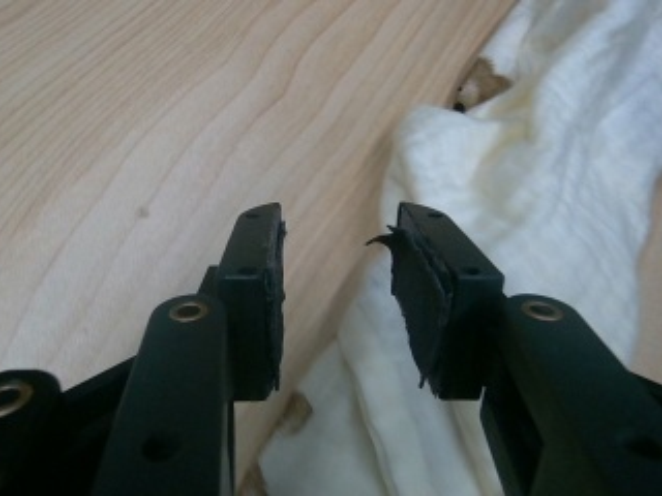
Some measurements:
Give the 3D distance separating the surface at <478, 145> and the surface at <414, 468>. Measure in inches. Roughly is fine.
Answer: ~4 in.
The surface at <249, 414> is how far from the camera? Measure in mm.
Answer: ~126 mm.
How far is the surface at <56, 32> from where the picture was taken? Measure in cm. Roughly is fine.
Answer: ~17 cm.
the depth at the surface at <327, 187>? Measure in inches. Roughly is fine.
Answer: ~6 in.
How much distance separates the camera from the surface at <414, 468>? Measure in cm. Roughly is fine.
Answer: ~12 cm.
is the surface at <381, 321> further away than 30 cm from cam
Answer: No.
